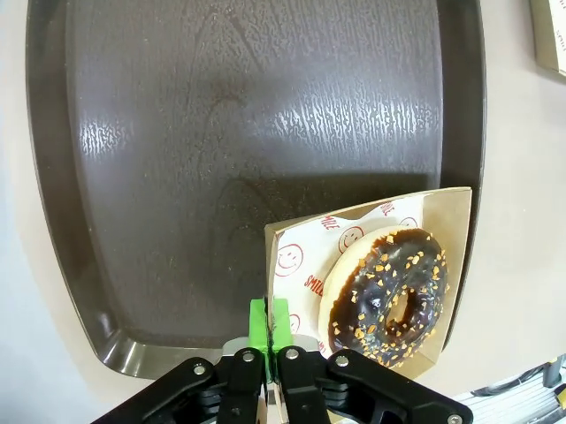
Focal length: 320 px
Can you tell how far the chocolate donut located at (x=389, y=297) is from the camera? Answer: 16.6 cm
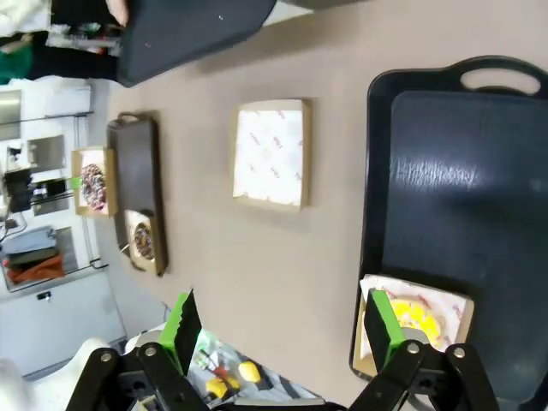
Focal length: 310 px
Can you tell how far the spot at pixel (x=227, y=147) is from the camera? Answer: 49.6 cm
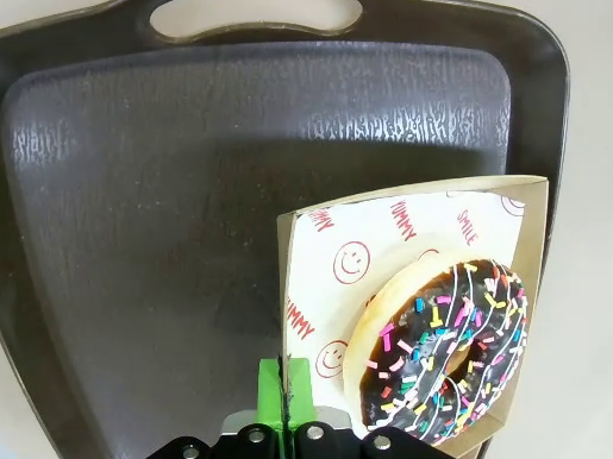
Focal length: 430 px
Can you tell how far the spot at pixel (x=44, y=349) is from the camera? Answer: 20.4 cm
